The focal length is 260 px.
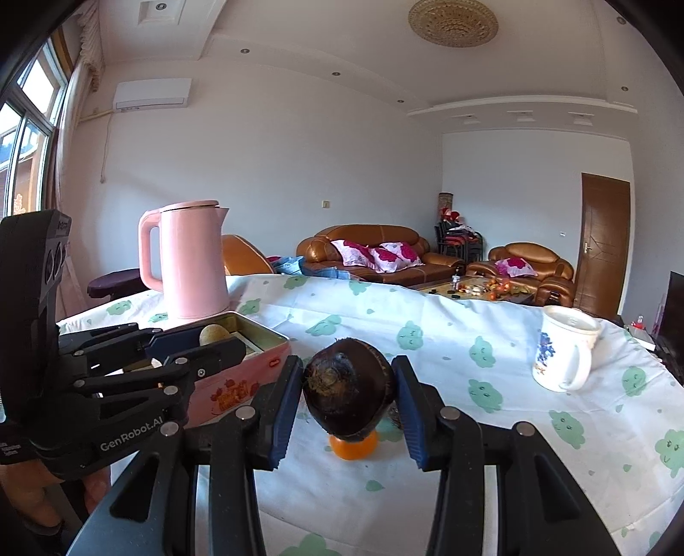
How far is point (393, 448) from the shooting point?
0.202 metres

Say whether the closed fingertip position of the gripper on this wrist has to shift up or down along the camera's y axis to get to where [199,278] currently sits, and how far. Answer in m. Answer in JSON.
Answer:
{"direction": "up", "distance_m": 0.067}

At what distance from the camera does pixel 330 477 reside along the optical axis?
172mm

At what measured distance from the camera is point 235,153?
222.9 centimetres

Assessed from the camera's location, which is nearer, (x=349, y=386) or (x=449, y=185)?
(x=349, y=386)

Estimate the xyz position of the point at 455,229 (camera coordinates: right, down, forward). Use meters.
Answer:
(1.770, -1.033, 3.849)

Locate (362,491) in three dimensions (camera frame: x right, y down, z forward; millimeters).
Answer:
(13, 149, 157)

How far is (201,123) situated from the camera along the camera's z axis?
190.1 cm

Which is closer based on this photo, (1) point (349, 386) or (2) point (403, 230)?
(1) point (349, 386)

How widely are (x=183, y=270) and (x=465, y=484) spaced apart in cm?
49.7

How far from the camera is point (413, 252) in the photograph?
326.3 cm

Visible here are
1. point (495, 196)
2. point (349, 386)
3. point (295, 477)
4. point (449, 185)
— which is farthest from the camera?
point (449, 185)

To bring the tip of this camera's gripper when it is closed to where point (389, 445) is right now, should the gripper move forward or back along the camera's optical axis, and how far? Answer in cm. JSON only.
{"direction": "forward", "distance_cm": 7.6}

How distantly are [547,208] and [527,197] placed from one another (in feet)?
1.268

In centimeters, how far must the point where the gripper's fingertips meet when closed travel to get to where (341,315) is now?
33.8

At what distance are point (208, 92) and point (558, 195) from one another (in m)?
4.761

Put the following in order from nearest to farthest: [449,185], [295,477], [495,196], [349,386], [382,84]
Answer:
[349,386], [295,477], [382,84], [495,196], [449,185]

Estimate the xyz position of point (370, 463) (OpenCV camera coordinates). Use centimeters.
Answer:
(2.1, 14.1, 18.5)

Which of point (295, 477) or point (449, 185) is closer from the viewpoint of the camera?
point (295, 477)

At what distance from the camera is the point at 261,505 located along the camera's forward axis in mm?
137

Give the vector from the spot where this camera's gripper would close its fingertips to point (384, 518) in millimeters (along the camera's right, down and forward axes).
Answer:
(26, 120, 3)

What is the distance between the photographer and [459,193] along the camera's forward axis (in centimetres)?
415.6

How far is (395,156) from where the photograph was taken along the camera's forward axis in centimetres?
355.2

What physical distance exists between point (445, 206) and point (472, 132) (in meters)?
1.552

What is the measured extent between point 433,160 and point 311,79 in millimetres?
2615

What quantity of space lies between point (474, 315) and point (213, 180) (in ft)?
8.508

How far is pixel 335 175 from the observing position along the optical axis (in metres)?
3.015
